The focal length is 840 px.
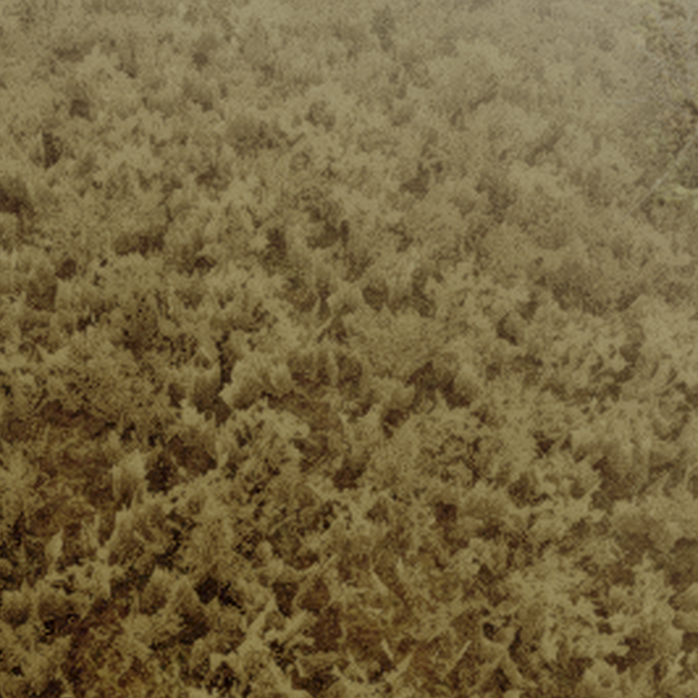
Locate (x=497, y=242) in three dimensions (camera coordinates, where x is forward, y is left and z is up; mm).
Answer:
(6411, -1171, 848)

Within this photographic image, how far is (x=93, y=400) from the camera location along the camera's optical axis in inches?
212

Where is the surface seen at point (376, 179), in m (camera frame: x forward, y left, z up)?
(7.02, -0.25, 1.46)

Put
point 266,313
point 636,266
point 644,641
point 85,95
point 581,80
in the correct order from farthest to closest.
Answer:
point 581,80
point 85,95
point 636,266
point 266,313
point 644,641

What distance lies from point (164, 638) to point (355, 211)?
332 centimetres

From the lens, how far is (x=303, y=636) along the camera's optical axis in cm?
476

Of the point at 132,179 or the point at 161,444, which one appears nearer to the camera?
the point at 161,444

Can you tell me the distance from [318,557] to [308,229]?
2645mm

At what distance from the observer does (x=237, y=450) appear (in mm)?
5464

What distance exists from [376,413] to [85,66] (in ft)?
13.1

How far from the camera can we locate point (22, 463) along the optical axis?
4.97 m

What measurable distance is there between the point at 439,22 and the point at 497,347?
14.0ft

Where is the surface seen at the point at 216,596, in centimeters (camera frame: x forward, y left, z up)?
(489, 70, -134)

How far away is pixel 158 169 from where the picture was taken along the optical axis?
6.69m

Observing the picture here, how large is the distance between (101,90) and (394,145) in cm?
260

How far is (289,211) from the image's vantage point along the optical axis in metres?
6.56

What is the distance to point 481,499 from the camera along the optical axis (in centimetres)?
546

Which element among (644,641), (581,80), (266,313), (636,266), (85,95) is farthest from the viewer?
(581,80)

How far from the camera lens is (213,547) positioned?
16.2ft

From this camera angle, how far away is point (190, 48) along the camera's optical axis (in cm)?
819

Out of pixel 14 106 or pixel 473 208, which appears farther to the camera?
pixel 473 208

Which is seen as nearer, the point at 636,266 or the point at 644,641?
the point at 644,641

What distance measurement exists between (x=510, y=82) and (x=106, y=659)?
6.29m
